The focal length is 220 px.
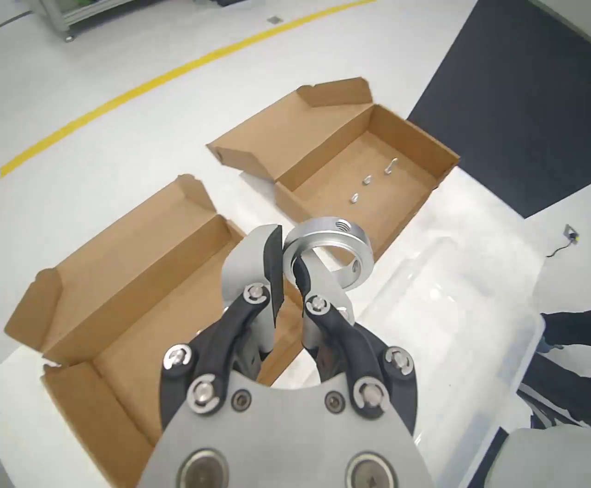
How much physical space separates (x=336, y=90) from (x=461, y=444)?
73.5 centimetres

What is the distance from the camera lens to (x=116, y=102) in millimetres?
1471

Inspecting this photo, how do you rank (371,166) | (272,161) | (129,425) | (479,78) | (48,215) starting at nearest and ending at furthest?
(129,425) → (272,161) → (371,166) → (479,78) → (48,215)

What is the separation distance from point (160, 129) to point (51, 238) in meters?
0.903

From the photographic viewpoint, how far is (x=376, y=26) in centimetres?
211.9

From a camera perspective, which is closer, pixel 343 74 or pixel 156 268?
pixel 156 268

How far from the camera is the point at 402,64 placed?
1911 millimetres

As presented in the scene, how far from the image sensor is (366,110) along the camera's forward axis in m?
0.463

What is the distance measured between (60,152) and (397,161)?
6.310ft

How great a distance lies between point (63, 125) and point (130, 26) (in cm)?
127.9

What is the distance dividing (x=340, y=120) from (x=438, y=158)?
222mm

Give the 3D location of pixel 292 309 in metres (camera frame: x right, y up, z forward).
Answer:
(0.008, -0.102, 0.364)

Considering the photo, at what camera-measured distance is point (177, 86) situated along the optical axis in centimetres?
155.8

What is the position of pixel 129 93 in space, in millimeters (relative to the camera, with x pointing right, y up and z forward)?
(-1153, 1119, 1510)

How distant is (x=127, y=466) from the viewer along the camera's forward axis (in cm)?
23.8

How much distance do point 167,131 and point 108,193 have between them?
54.1 centimetres

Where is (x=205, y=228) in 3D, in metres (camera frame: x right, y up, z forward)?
(-0.131, 0.031, 0.349)

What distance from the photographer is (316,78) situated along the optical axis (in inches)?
67.35

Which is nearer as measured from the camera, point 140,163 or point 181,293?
point 181,293

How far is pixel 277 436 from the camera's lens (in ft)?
0.168

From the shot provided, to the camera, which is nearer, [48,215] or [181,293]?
[181,293]

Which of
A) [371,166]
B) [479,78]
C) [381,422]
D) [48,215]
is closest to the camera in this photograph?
[381,422]

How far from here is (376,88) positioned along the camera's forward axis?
68.60 inches
